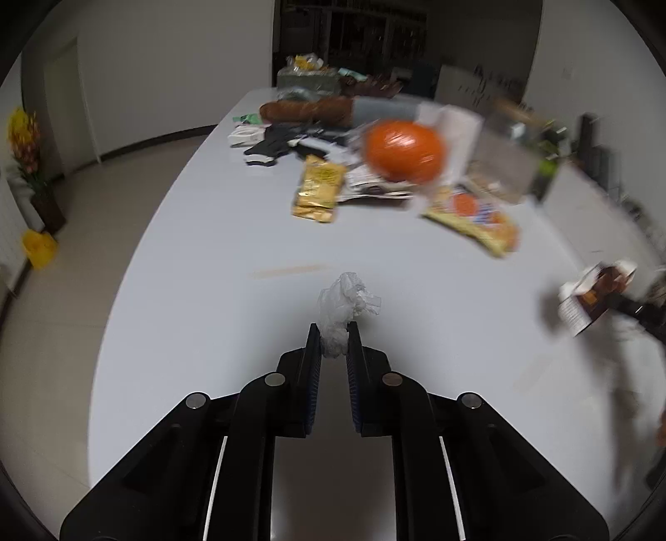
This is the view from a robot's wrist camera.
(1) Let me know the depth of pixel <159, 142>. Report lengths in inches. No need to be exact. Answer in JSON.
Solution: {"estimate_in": 85}
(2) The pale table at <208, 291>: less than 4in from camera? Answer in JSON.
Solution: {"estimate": false}
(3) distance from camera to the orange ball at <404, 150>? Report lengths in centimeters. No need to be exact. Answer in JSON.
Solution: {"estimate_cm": 24}
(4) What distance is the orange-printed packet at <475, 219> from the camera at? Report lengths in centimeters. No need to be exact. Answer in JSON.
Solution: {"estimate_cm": 25}
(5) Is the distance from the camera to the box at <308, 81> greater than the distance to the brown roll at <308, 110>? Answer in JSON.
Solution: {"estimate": true}
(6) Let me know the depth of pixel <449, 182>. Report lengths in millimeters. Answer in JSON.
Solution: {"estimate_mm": 305}
